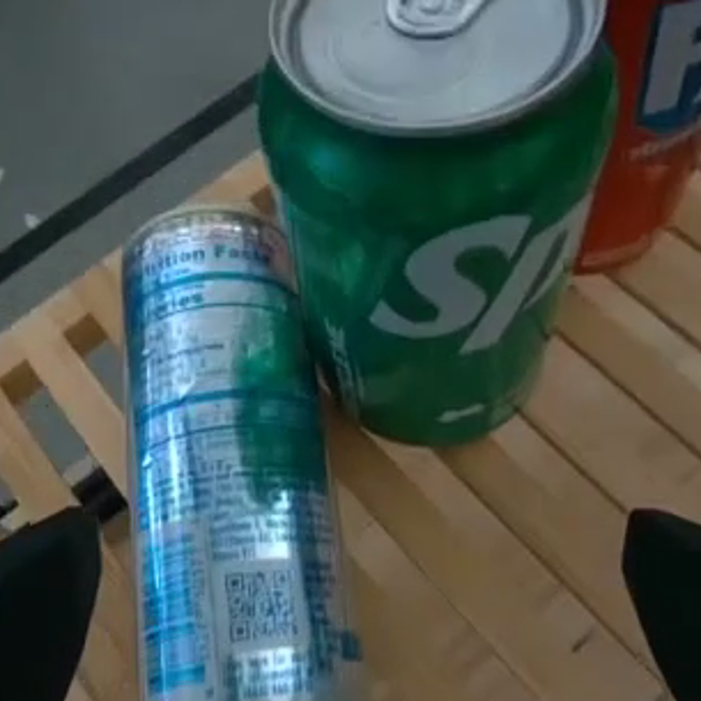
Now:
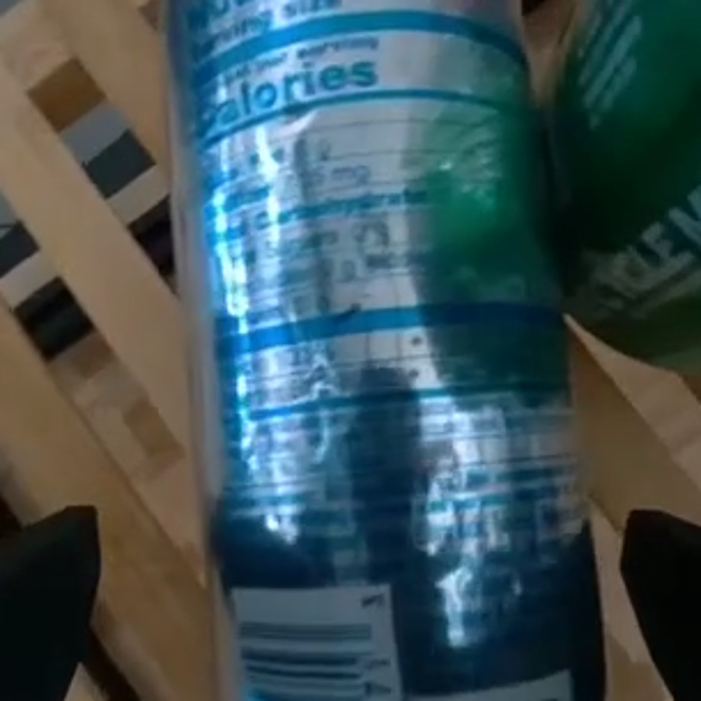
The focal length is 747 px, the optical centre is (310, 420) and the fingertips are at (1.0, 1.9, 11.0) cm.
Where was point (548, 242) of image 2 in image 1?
[305, 375]
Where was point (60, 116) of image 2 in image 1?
[83, 347]
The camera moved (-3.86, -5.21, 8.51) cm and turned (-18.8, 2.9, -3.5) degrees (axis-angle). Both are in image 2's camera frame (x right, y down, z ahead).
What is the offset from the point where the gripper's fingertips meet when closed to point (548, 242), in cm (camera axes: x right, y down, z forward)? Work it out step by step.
In image 1: (305, 375)
Lens distortion: small
Without the rotation = (305, 375) rotated by (18.8, -2.9, 3.5) degrees = (276, 113)
Disparity in x = 276 − 548 = -272 px
Pixels from centre = 276 − 310 = -34 px
Depth = (focal length × move right − pixels from centre × move ahead) ÷ disparity = (747 × (-3.86) − (-34) × 8.51) ÷ (-272) = (-2883.42 − (-289.34)) ÷ (-272) = -2594.08 ÷ (-272) = 9.5 cm
Right of the camera = (x − centre x) × depth ÷ focal length = (548 − 310) × 9.5 ÷ 747 = 3.0 cm
Down from the camera = (y − centre y) × depth ÷ focal length = (242 − 420) × 9.5 ÷ 747 = -2.3 cm
Offset = (right, down, depth) − fingertips = (3.0, -2.3, 9.5) − (1.0, 1.9, 11.0) = (2.0, -4.2, -1.5) cm
Is that point where the fingertips would close? no
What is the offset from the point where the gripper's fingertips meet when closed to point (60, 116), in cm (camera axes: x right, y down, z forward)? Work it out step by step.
In image 1: (83, 347)
Lens distortion: small
Without the rotation = (83, 347) rotated by (18.8, -2.9, 3.5) degrees = (30, 60)
Disparity in y = 60 − 116 = -56 px
Pixels from centre = 60 − 420 = -360 px
Depth = (focal length × move down − pixels from centre × move ahead) ÷ disparity = (747 × (-5.21) − (-360) × 8.51) ÷ (-56) = (-3891.87 − (-3063.6)) ÷ (-56) = -828.27 ÷ (-56) = 14.8 cm
Right of the camera = (x − centre x) × depth ÷ focal length = (60 − 310) × 14.8 ÷ 747 = -5.0 cm
Down from the camera = (y − centre y) × depth ÷ focal length = (116 − 420) × 14.8 ÷ 747 = -6.0 cm
Offset = (right, down, depth) − fingertips = (-5.0, -6.0, 14.8) − (1.0, 1.9, 11.0) = (-6.0, -7.9, 3.8) cm
Is that point where the fingertips would close? no
